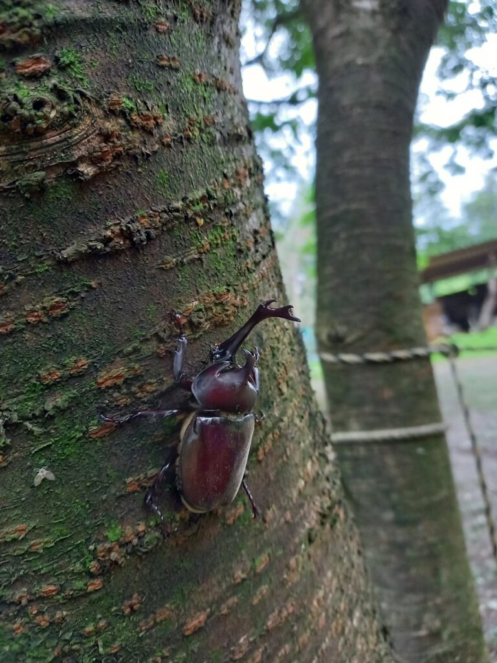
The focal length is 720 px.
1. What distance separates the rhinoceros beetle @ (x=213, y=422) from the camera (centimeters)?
~22.7 centimetres
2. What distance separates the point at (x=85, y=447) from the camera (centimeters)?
~18.3 centimetres
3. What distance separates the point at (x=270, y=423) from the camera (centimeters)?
~21.3 centimetres
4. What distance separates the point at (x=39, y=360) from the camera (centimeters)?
~18.0 centimetres
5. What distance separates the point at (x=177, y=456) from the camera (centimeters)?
~20.0 centimetres
